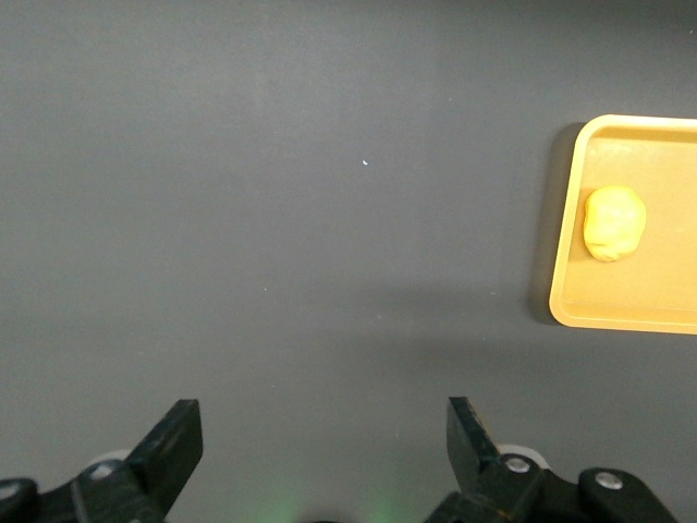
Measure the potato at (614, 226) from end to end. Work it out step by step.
Actual span ≈ 9.0 cm
Edges: (614, 185), (614, 260)
Span in pixels = 260 - 185 = 75 px
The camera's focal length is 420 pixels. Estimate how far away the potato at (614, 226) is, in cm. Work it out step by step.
Distance = focal length * actual span / span in pixels = 420 * 9.0 / 75 = 50.4 cm
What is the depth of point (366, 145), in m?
0.53
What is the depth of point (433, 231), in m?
0.56
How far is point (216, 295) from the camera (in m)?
0.58
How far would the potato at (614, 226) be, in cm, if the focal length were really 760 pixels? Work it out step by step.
Distance = focal length * actual span / span in pixels = 760 * 9.0 / 75 = 91.2 cm
